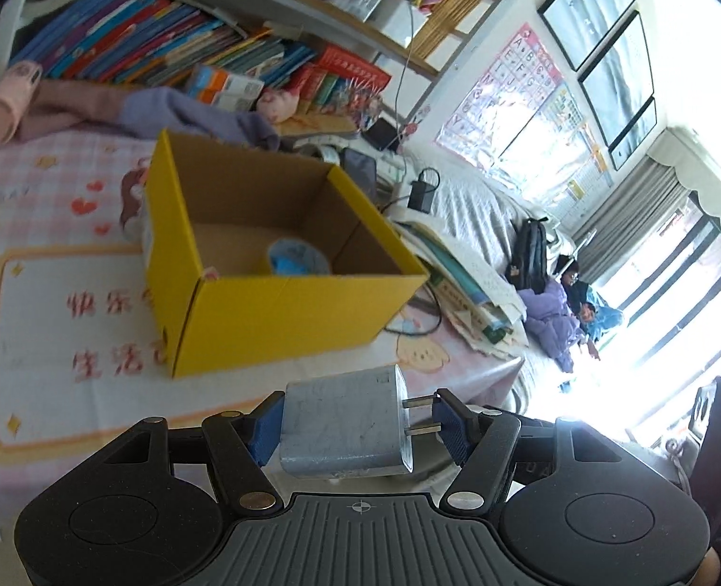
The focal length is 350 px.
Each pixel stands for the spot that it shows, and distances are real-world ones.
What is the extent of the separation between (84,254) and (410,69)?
872 millimetres

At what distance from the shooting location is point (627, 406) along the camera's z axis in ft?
8.610

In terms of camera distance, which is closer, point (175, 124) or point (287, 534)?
point (287, 534)

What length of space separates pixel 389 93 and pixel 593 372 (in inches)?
94.19

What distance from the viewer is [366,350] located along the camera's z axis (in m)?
0.416

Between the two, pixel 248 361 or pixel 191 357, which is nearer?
pixel 191 357

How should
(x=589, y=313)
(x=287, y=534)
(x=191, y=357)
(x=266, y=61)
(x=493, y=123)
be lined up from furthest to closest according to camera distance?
(x=589, y=313) > (x=493, y=123) > (x=266, y=61) > (x=191, y=357) > (x=287, y=534)

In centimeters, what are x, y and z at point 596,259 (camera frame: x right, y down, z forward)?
(237.8, -36.7, 301.2)

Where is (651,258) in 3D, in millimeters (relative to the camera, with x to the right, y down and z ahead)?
(2938, -399, 2692)

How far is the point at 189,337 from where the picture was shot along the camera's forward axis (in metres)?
0.228

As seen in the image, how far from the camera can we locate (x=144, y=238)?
1.045 feet

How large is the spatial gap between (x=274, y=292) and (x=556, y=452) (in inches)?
8.07

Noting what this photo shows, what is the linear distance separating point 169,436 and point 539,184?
238.2 cm

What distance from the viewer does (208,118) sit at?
56.5 cm

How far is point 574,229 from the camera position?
2951 millimetres

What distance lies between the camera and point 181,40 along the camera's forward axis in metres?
0.489

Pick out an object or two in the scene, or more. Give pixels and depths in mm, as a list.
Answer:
- large charger [345,423]: 124 mm
- box [286,312]: 270 mm

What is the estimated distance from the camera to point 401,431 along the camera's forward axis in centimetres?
12.0
